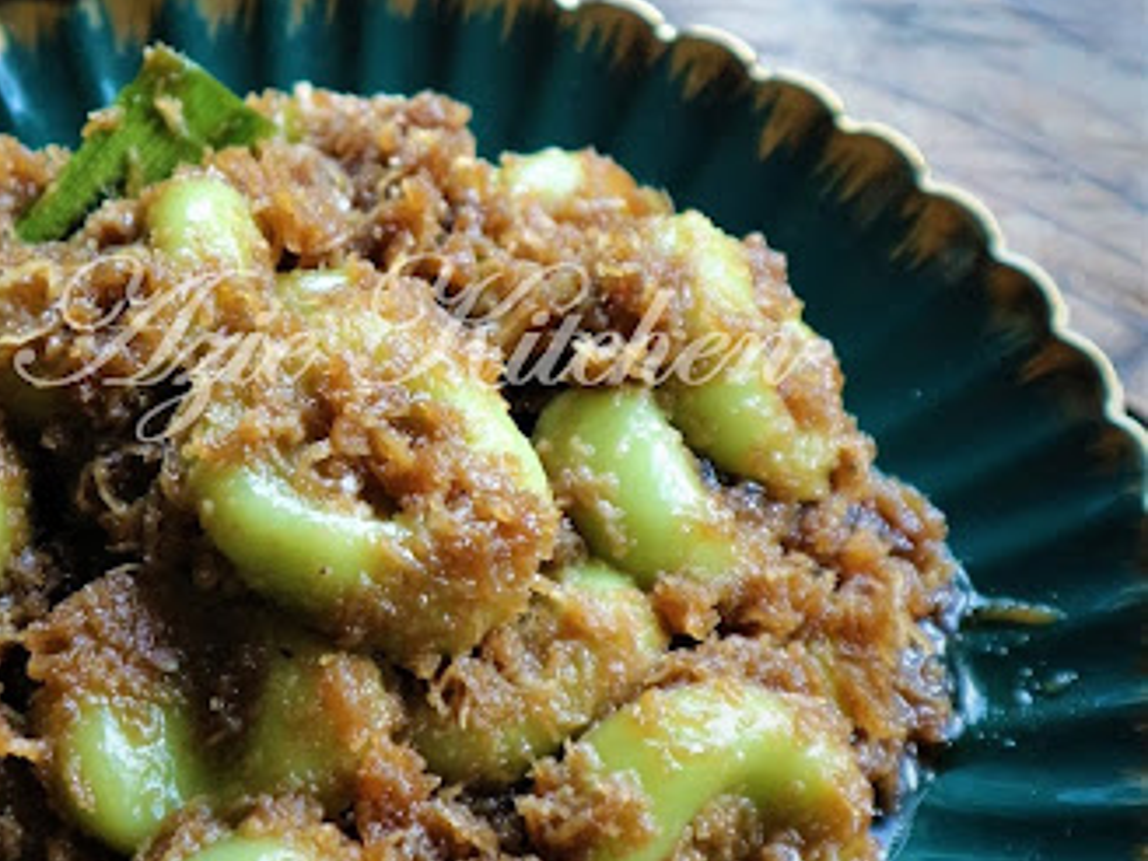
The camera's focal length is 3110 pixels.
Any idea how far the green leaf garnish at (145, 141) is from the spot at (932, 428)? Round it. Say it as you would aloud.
Twelve centimetres.
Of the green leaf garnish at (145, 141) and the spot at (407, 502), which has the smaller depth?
The spot at (407, 502).
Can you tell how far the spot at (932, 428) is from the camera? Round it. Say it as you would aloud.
Forty-three centimetres.
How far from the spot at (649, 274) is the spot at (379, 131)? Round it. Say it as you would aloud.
Five centimetres.
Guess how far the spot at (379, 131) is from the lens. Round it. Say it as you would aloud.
Forty-two centimetres.
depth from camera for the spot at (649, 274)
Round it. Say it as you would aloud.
Forty centimetres.
